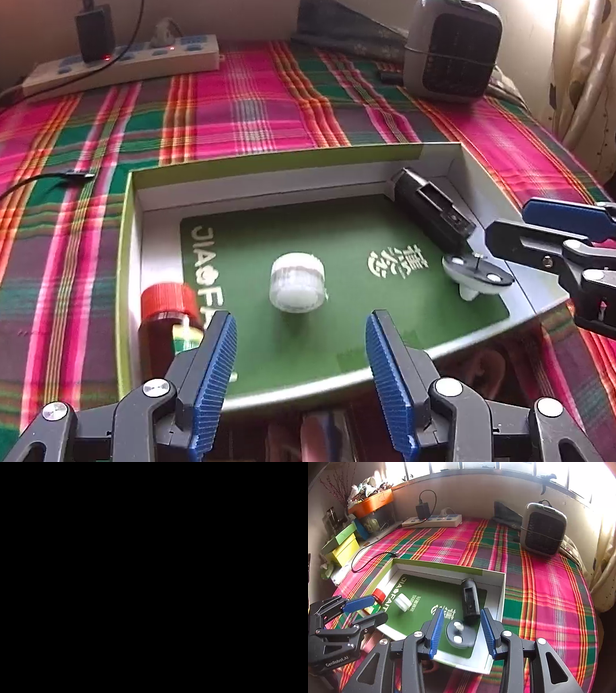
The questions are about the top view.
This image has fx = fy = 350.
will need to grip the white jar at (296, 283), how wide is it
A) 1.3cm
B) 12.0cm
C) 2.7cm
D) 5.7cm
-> C
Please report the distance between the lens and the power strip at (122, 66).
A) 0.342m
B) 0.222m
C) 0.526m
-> A
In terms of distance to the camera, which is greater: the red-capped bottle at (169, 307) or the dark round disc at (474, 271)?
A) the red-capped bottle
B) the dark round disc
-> B
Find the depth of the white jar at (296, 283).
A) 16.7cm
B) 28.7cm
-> A
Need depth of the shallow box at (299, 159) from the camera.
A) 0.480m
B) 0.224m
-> B
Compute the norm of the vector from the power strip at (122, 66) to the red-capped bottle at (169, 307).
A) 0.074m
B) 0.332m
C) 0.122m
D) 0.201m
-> B
